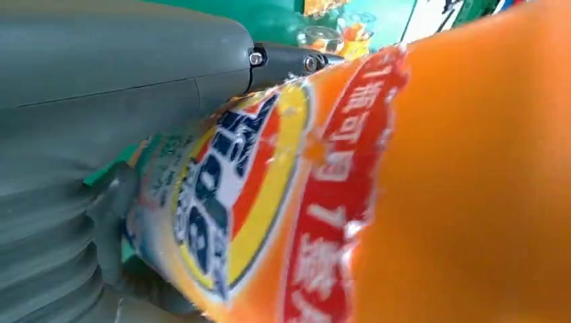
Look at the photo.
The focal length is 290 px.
range to the spot at pixel [252, 21]: 315 millimeters.
the spot at pixel [327, 46] depth from viewpoint: 383 millimeters.
3D distance between the spot at pixel [334, 48] and the spot at pixel [252, 21]: 126 millimeters.
the spot at pixel [334, 48] distance to camera: 388 millimeters.
